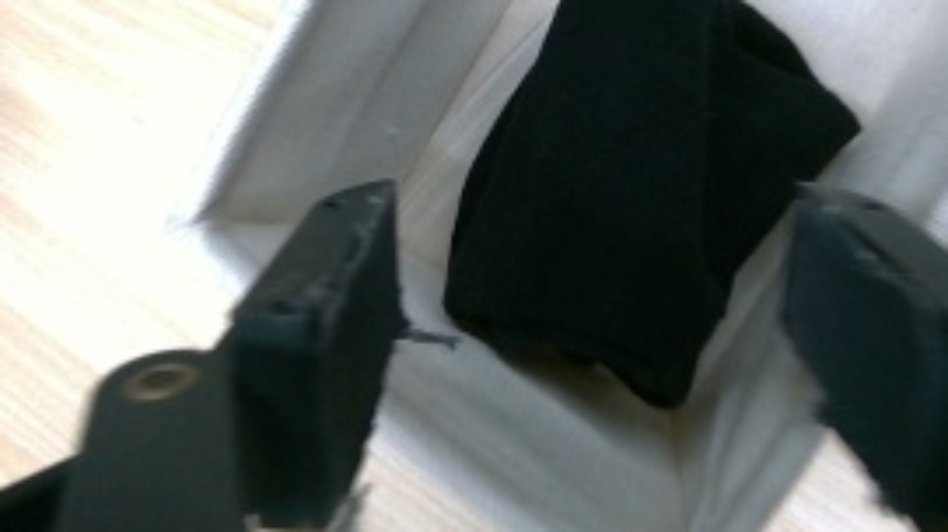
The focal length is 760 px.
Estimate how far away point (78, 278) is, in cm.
23.6
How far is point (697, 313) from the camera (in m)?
0.142
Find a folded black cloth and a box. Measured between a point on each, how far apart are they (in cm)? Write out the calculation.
Folded black cloth: at (645, 194), depth ≈ 14.1 cm
Box: at (313, 71), depth ≈ 13.0 cm
Gap across the image ≈ 6.2 cm
Depth gap = 14.1 - 13.0 = 1.1 cm
Total distance = √(gap across the image² + depth gap²) = √(6.2² + 1.1²) = 6.3 cm
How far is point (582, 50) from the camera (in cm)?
14.7
